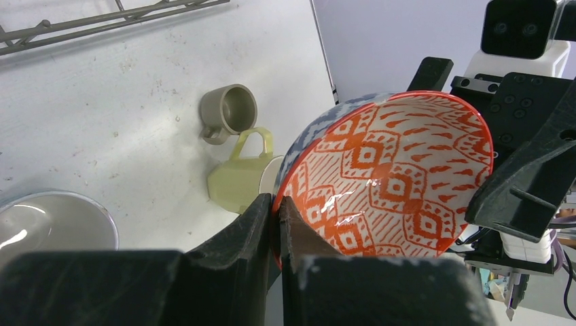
### Give the distance from the end effector fingertips to the bowl at (380, 183). [mm] Number only.
77

### Give the distance from the end effector fingertips to the mug at (242, 178). [mm] Number only.
209

